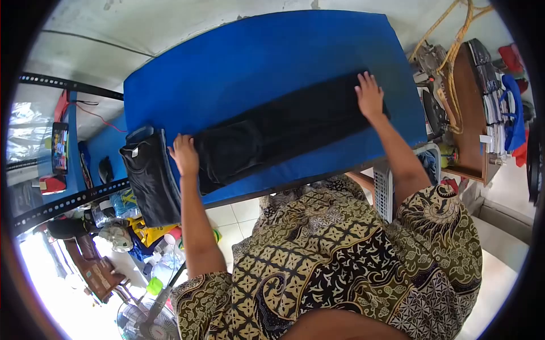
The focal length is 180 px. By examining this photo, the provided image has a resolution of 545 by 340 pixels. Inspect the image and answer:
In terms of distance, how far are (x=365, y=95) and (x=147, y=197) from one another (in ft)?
2.582

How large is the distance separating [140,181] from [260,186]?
1.402 feet

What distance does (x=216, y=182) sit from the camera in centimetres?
49.8

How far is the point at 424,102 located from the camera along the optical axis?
0.519 metres

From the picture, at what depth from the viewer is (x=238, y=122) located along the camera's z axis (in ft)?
1.557

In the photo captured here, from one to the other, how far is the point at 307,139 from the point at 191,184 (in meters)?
0.335

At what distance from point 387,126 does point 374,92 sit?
0.121m

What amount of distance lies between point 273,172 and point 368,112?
334mm

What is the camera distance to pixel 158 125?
0.512m

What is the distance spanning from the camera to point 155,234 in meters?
1.160

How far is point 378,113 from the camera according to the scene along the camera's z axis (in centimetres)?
41.7

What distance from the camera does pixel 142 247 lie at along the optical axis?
3.751ft

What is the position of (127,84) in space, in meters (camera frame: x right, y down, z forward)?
(-0.626, -0.336, 0.486)

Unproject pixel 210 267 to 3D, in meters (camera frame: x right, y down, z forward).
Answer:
(-0.127, 0.208, 0.283)

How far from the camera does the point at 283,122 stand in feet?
1.492

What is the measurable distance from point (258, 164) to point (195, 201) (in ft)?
0.660

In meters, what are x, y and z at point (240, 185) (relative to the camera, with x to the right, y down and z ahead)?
(-0.105, 0.070, 0.525)

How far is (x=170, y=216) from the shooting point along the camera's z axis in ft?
1.688
